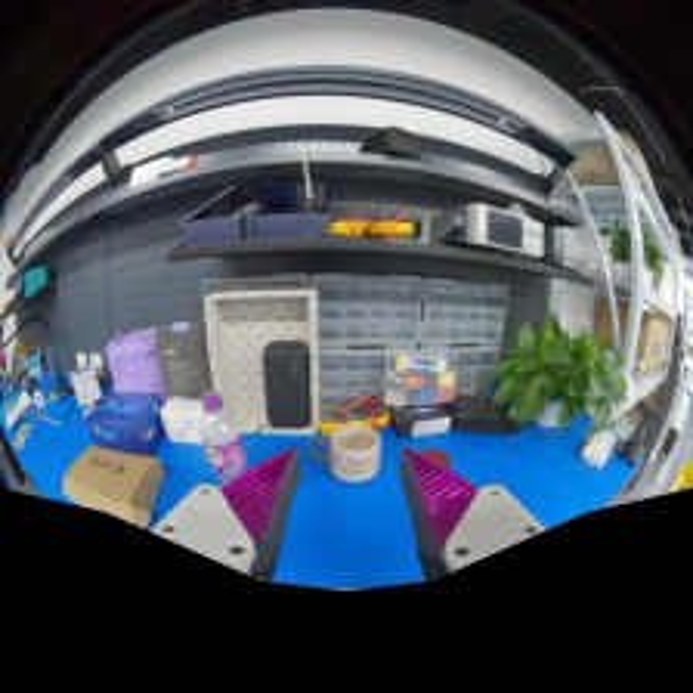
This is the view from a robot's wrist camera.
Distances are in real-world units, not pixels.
The direct distance between the point at [320, 344] and the point at [440, 317] works out to 327 mm.
When the point at [270, 366] and the point at [481, 484] are compared by distance to the camera, the closer is the point at [481, 484].
From where the picture was taken, the point at [230, 440] is about 336 mm away.
Of the point at [320, 344] and the point at [505, 317], the lower depth value goes to the point at [320, 344].
Relative to the camera, the point at [440, 317] sits at a depth of 694 mm.
The scene depth at the point at [406, 530] is 370 mm.
